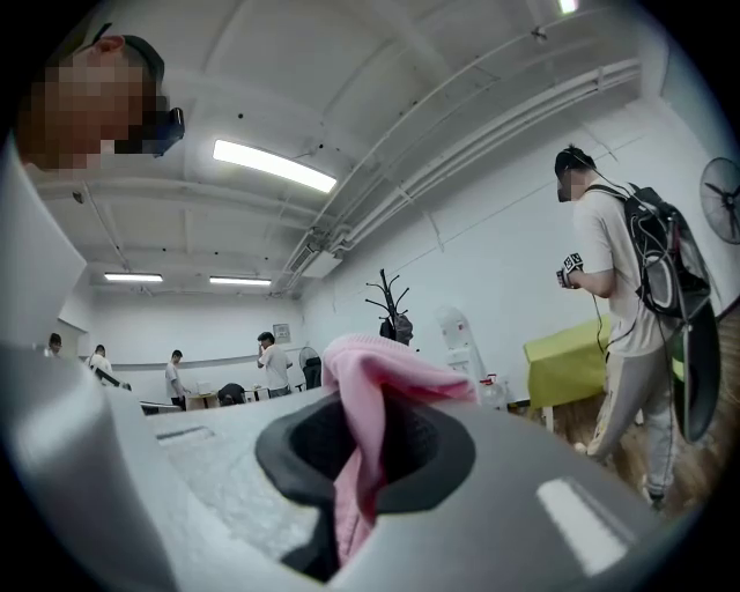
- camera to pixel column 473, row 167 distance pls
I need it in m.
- 1.826 m
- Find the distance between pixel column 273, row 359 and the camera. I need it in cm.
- 245.1 cm
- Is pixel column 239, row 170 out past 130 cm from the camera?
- yes
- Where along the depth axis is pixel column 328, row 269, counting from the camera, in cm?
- 376.5 cm
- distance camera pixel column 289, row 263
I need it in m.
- 3.515 m
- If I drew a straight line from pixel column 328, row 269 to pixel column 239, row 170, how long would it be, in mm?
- 2479 mm
